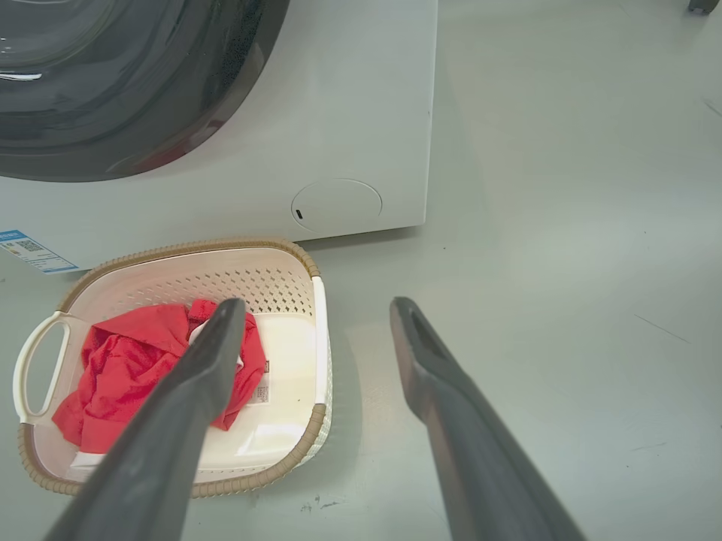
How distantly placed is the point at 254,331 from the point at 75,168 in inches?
9.98

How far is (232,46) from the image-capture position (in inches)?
10.24

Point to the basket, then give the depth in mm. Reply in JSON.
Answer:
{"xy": [187, 250], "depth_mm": 381}

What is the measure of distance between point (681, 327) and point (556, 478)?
0.217 metres

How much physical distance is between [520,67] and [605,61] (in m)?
0.133

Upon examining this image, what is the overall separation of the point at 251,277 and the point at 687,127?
63.6 centimetres

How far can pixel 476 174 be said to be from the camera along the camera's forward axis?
22.38 inches

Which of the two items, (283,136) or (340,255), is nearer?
(283,136)

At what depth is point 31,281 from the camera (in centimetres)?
61.1

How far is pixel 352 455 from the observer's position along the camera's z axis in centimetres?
38.7

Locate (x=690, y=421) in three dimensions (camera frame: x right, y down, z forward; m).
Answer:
(0.320, 0.147, 0.363)

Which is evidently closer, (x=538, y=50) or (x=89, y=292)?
(x=89, y=292)

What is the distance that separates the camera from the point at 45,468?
29.3 cm

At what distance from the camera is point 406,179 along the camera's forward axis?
0.426 meters

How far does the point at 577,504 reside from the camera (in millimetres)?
338

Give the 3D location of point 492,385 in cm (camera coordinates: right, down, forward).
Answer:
(14.3, 12.7, 40.9)

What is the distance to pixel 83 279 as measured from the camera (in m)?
0.380

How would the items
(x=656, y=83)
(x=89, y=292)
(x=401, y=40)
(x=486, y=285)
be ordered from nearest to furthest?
1. (x=401, y=40)
2. (x=89, y=292)
3. (x=486, y=285)
4. (x=656, y=83)
